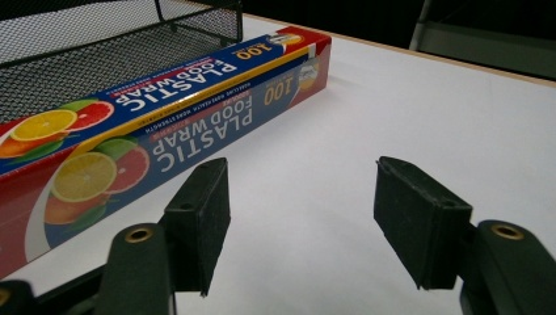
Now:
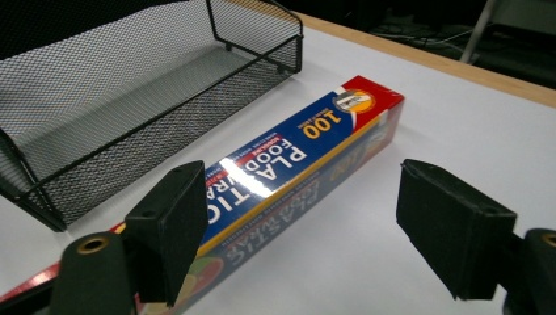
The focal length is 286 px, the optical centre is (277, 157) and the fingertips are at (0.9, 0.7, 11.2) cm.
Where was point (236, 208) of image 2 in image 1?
[162, 100]
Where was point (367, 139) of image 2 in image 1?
[298, 69]
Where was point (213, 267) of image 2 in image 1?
[136, 159]
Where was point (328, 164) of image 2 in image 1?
[259, 78]
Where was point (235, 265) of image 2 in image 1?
[163, 174]
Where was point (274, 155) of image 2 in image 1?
[206, 69]
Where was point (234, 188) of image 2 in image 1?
[162, 88]
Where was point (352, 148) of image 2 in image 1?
[283, 71]
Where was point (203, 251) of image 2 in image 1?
[124, 131]
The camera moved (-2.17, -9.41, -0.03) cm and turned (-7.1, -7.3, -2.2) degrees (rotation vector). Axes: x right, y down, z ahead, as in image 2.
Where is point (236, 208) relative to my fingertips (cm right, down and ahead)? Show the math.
Match in image 1: (162, 100)
Lens distortion: small
With the camera's turn undone = (162, 100) rotated by (7.1, 7.3, 2.2) degrees = (202, 62)
Disparity in y = 62 - 208 = -146 px
Pixels from centre = 62 - 157 = -95 px
Depth = (focal length * move down - pixels from centre * move ahead) / disparity = (286 * (-9.41) - (-95) * (-0.03)) / (-146) = (-2691.26 - 2.85) / (-146) = -2694.11 / (-146) = 18.5 cm
Right of the camera = (x - centre x) * depth / focal length = (236 - 277) * 18.5 / 286 = -2.7 cm
Down from the camera = (y - centre y) * depth / focal length = (208 - 157) * 18.5 / 286 = 3.3 cm
From the fingertips = (right, down, depth) - fingertips = (-2.7, 3.3, 18.5) - (0.9, 0.7, 11.2) = (-3.6, 2.6, 7.3) cm
Between the fingers? no
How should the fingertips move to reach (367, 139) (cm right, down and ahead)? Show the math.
Match in image 1: (298, 69)
Lens distortion: small
With the camera's turn undone = (298, 69) rotated by (7.1, 7.3, 2.2) degrees = (341, 28)
Disparity in y = 28 - 139 = -111 px
Pixels from centre = 28 - 157 = -129 px
Depth = (focal length * move down - pixels from centre * move ahead) / disparity = (286 * (-9.41) - (-129) * (-0.03)) / (-111) = (-2691.26 - 3.87) / (-111) = -2695.13 / (-111) = 24.3 cm
Right of the camera = (x - centre x) * depth / focal length = (367 - 277) * 24.3 / 286 = 7.6 cm
Down from the camera = (y - centre y) * depth / focal length = (139 - 157) * 24.3 / 286 = -1.5 cm
From the fingertips = (right, down, depth) - fingertips = (7.6, -1.5, 24.3) - (0.9, 0.7, 11.2) = (6.7, -2.2, 13.1) cm
Between the fingers? no
